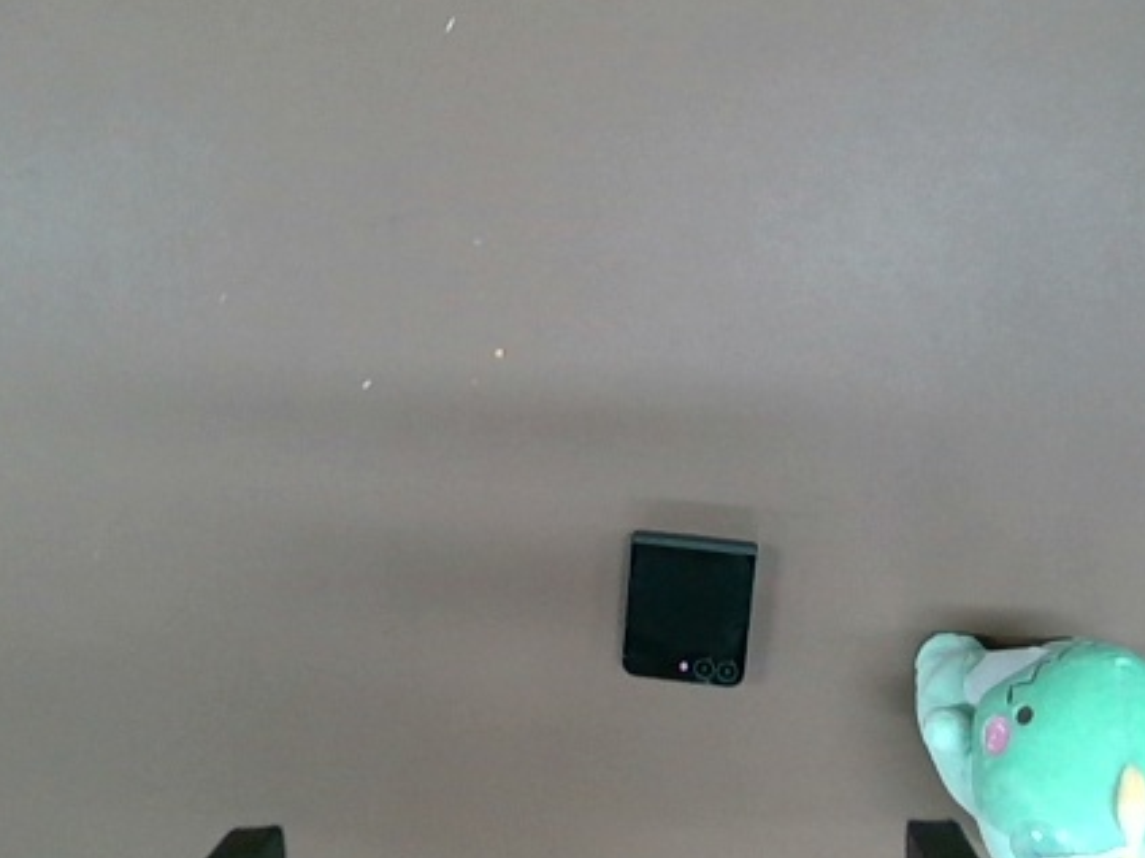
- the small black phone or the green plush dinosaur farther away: The small black phone
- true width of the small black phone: 7.0 cm
